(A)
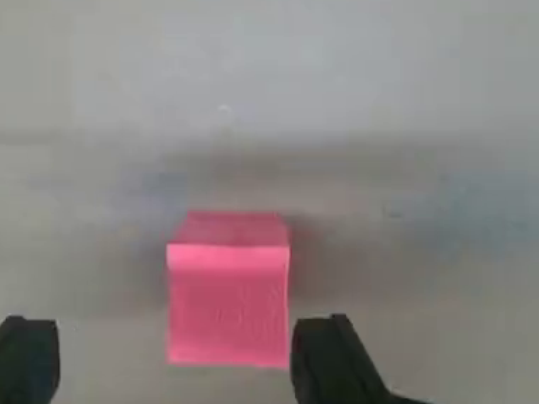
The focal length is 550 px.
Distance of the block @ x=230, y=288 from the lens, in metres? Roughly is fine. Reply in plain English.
0.27 meters.
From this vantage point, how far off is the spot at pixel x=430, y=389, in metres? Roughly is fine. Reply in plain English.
I'd say 0.41 meters.
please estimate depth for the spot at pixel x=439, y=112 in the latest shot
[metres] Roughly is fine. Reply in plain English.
I'd estimate 0.38 meters.
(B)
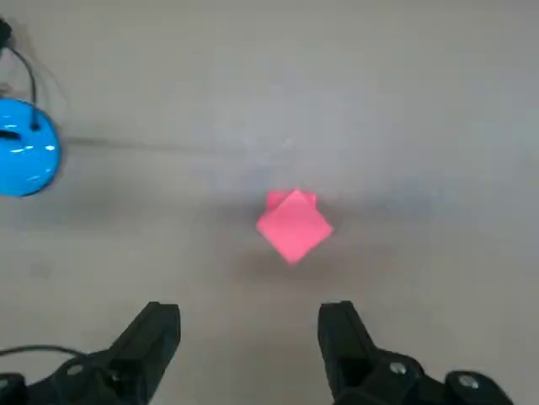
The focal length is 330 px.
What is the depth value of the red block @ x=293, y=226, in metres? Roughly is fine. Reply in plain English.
Roughly 0.35 meters.
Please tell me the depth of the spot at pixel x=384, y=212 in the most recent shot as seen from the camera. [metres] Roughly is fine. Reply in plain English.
Estimated at 0.47 meters.
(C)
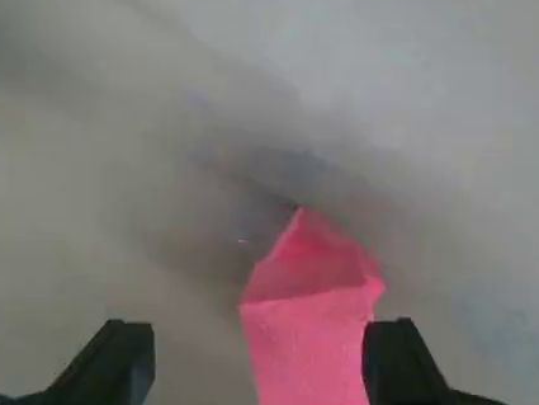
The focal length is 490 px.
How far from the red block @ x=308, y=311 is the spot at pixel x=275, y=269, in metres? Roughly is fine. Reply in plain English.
It's about 0.05 meters.
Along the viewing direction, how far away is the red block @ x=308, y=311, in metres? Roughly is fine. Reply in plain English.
The red block @ x=308, y=311 sits about 0.22 meters away.
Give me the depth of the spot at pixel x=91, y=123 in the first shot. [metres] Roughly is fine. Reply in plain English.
Maybe 0.38 meters.
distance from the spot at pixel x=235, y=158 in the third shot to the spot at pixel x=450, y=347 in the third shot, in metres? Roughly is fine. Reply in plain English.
roughly 0.20 meters
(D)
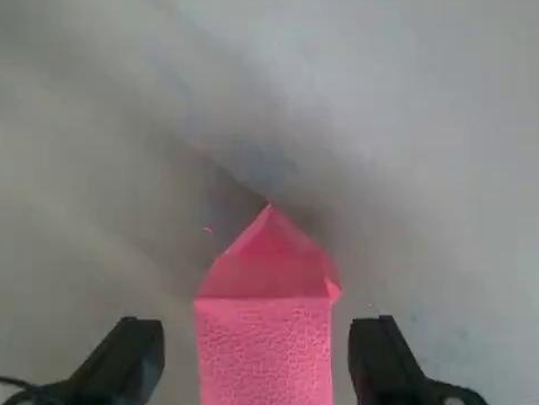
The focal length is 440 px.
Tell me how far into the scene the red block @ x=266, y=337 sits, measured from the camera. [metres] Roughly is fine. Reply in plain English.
I'd say 0.19 meters.
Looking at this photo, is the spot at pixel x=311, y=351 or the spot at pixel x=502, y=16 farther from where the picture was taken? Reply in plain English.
It would be the spot at pixel x=502, y=16.
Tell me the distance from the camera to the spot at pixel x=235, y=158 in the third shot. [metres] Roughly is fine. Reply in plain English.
Somewhere near 0.34 meters.
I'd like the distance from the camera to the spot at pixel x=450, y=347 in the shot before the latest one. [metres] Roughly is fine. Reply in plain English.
Roughly 0.35 meters.
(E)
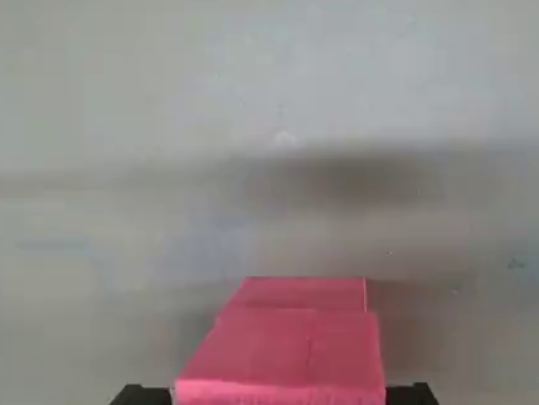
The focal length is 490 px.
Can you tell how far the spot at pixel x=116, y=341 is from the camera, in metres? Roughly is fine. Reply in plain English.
It's about 0.27 meters away.
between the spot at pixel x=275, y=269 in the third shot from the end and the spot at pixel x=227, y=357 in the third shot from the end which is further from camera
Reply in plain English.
The spot at pixel x=227, y=357 in the third shot from the end, I'd say.
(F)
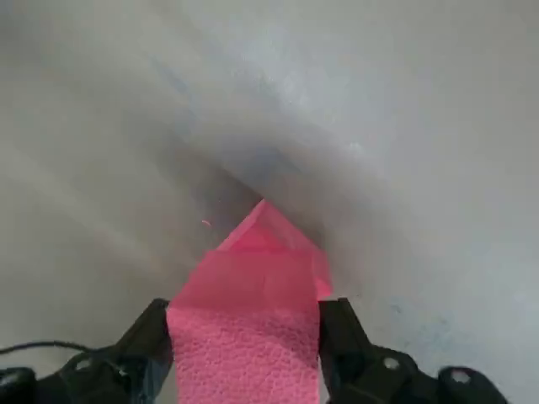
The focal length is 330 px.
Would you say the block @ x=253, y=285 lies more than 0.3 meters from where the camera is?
No.
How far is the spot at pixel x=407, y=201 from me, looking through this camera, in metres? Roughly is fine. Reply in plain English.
Close to 0.24 meters.
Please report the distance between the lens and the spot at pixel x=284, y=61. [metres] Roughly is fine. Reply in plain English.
About 0.22 meters.
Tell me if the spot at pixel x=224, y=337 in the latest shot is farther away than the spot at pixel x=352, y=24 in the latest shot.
No.
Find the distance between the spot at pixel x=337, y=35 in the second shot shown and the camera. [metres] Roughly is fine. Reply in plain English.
That's 0.45 meters.
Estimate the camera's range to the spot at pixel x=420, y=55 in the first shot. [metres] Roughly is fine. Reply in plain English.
Approximately 0.37 meters.
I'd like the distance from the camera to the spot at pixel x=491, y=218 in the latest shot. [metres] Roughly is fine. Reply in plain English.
It's roughly 0.24 meters from the lens.
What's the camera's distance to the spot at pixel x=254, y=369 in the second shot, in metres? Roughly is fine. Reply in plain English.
0.51 meters.
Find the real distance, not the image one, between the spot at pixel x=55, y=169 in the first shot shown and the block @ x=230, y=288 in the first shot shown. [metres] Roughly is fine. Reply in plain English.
Approximately 0.19 meters.
